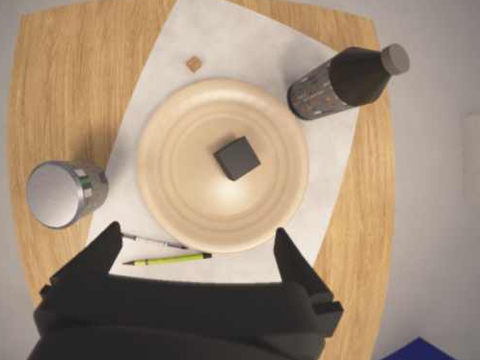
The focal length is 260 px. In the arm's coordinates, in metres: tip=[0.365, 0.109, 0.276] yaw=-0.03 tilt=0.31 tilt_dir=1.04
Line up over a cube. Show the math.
Cube: pixel (237, 159)
Where the gripper would land: (184, 189)
Gap right in the image ≈ 0.064 m
Gap up in the image ≈ 0.044 m
Image right, in the arm's axes = (cos(yaw), sin(yaw)) = (cos(-0.03), sin(-0.03)) = (1.000, -0.030)
Image up, in the arm's axes = (-sin(yaw), cos(yaw)) = (0.030, 1.000)
Move = gap right * image right + gap up * image up = 0.064 * (1.000, -0.030) + 0.044 * (0.030, 1.000) = (0.065, 0.042) m
Goal = tip + move = (0.365, 0.109) + (0.065, 0.042) = (0.430, 0.151) m
Length of the move = sqrt(0.065^2 + 0.042^2) = 0.077 m
Lined up before the move (within 0.02 m)? 0.077 >= 0.02, so no
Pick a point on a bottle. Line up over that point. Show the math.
Bottle: pixel (346, 81)
Where the gripper would land: (184, 189)
Gap right in the image ≈ 0.158 m
Gap up in the image ≈ 0.128 m
Image right, in the arm's axes = (cos(yaw), sin(yaw)) = (cos(-0.03), sin(-0.03)) = (1.000, -0.030)
Image up, in the arm's axes = (-sin(yaw), cos(yaw)) = (0.030, 1.000)
Move = gap right * image right + gap up * image up = 0.158 * (1.000, -0.030) + 0.128 * (0.030, 1.000) = (0.162, 0.123) m
Goal = tip + move = (0.365, 0.109) + (0.162, 0.123) = (0.527, 0.232) m
Length of the move = sqrt(0.162^2 + 0.123^2) = 0.203 m
Lined up before the move (within 0.02 m)? 0.203 >= 0.02, so no
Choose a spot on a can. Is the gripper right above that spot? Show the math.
Can: pixel (66, 192)
Where the gripper would land: (184, 189)
Gap right in the image ≈ -0.127 m
Gap up in the image ≈ 0.004 m
Image right, in the arm's axes = (cos(yaw), sin(yaw)) = (cos(-0.03), sin(-0.03)) = (1.000, -0.030)
Image up, in the arm's axes = (-sin(yaw), cos(yaw)) = (0.030, 1.000)
Move = gap right * image right + gap up * image up = -0.127 * (1.000, -0.030) + 0.004 * (0.030, 1.000) = (-0.127, 0.008) m
Goal = tip + move = (0.365, 0.109) + (-0.127, 0.008) = (0.238, 0.117) m
Length of the move = sqrt((-0.127)^2 + 0.008^2) = 0.127 m
Lined up (within 0.02 m)? 0.127 >= 0.02, so no
